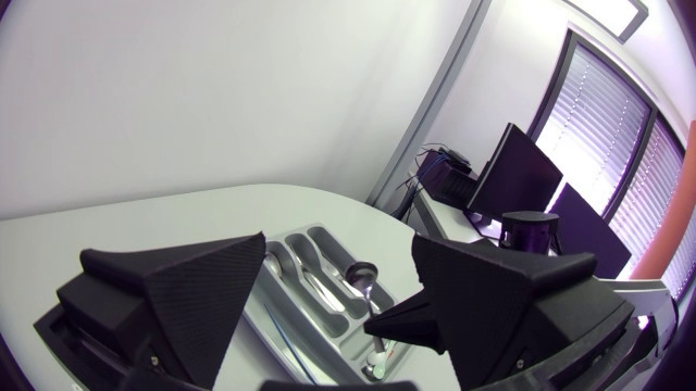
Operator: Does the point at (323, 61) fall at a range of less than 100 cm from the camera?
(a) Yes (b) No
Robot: a
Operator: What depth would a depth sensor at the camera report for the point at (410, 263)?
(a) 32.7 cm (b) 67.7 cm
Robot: b
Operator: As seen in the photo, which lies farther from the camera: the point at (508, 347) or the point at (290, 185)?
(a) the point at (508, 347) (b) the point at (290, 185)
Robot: b
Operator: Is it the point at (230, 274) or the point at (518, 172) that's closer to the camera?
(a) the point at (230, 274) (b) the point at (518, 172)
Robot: a
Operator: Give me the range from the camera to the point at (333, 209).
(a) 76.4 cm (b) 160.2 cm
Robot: a
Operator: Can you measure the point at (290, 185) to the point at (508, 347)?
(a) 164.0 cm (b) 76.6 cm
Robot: b
